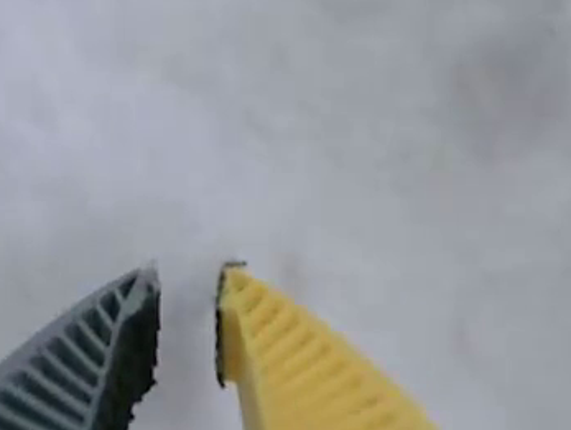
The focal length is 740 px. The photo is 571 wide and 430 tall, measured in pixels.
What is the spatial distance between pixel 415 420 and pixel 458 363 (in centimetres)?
4.9

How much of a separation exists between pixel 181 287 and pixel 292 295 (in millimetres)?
22

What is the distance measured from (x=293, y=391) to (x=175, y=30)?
79 millimetres

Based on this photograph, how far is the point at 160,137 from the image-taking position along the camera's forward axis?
0.15m

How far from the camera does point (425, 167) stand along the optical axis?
0.14 meters

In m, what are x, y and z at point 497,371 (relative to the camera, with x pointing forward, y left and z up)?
(0.145, -0.039, -0.029)

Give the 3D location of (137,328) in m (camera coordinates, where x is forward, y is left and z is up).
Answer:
(0.118, 0.024, -0.018)

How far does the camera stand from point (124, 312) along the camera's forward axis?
116 mm

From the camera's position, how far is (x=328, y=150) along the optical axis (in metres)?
0.15

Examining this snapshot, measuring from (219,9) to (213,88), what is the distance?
0.02 metres

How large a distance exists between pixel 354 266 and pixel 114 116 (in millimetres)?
57

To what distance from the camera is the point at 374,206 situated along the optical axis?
0.15 metres

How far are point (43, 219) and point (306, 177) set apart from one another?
0.06m

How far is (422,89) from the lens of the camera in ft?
0.48

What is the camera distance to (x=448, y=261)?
0.14m

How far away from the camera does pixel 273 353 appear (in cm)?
11.1

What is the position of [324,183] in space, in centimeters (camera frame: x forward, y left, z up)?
(14.6, -0.8, 0.6)

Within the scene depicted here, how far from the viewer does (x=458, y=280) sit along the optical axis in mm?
145
